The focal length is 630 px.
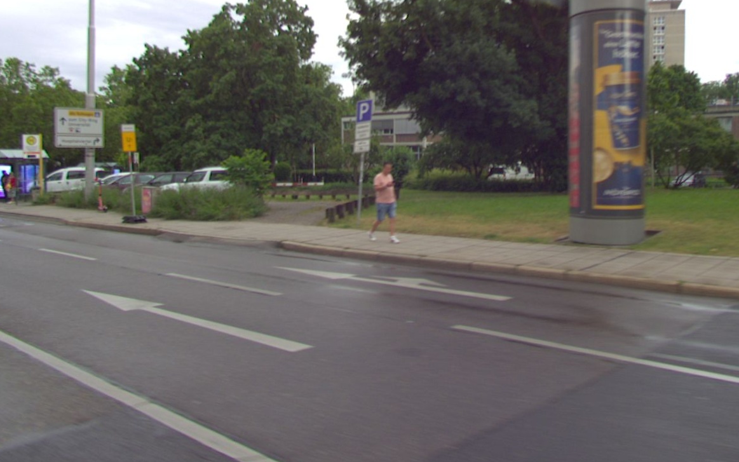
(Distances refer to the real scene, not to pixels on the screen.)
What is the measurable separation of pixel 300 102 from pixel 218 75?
7.61 metres

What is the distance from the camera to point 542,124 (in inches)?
965

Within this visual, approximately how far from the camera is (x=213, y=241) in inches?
616

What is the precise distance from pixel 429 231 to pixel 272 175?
10759 mm

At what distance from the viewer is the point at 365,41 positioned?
2581 cm

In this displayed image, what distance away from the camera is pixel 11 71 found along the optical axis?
76497 mm

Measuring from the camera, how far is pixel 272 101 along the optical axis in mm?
58370

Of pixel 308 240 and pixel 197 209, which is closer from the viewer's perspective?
pixel 308 240

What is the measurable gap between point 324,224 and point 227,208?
435cm

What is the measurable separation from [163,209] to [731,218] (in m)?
17.5

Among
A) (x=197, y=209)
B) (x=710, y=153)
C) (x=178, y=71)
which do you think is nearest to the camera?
(x=197, y=209)

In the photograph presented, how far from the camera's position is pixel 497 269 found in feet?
33.6

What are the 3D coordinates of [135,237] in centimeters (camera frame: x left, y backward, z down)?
(655, -1828, 14)

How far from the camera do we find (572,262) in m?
9.98

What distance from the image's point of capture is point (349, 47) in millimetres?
24700

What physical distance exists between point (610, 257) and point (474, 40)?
562 inches

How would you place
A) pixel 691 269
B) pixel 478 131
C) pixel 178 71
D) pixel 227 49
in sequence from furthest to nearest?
pixel 178 71, pixel 227 49, pixel 478 131, pixel 691 269

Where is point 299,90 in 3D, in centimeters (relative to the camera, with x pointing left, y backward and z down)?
(661, -5940, -1289)

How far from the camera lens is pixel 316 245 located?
44.1 ft

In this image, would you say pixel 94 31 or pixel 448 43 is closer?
pixel 448 43

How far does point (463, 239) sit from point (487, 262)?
270 cm

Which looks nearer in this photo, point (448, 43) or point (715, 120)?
point (448, 43)

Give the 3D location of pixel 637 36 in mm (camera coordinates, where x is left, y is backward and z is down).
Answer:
(-4946, -11227, -3476)
